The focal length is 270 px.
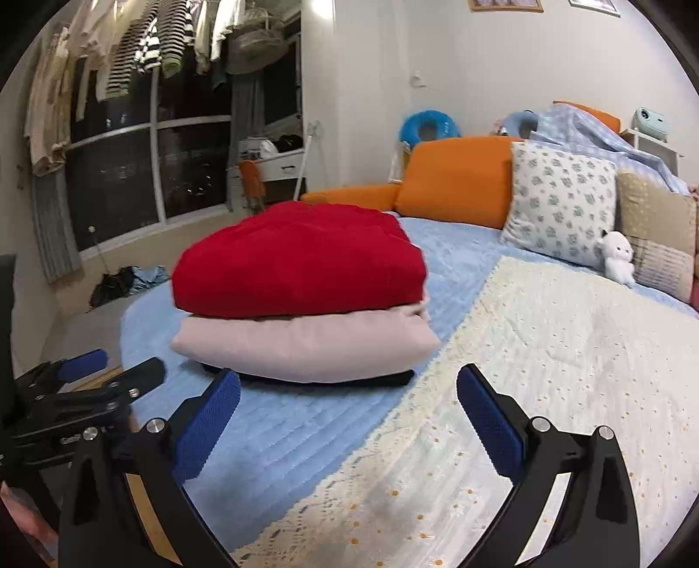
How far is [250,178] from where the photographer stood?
68.98 inches

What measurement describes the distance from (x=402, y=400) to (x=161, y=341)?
38.0 cm

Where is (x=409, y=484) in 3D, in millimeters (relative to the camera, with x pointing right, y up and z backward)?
(51, -164, -179)

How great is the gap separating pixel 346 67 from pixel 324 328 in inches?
55.24

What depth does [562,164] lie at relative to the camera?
0.579 m

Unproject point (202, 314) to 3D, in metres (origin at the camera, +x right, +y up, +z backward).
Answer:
(-0.171, -0.029, -0.280)

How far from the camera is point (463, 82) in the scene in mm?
998

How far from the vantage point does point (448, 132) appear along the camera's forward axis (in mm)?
1101

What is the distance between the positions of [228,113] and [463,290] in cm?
261.7

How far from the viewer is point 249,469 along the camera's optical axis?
7.59 inches

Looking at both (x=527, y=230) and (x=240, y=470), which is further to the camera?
(x=527, y=230)

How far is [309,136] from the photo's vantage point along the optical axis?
1.269 metres

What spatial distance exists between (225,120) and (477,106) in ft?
7.129

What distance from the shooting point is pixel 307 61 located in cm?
107.3

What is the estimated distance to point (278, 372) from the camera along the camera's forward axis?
25.1cm

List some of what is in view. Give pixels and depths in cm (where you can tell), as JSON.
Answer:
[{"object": "red garment", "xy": [301, 266], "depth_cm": 25.3}, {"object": "cream lace blanket", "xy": [546, 371]}]

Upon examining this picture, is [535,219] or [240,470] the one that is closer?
[240,470]

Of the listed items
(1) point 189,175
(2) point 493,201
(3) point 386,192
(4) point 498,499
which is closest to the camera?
(4) point 498,499
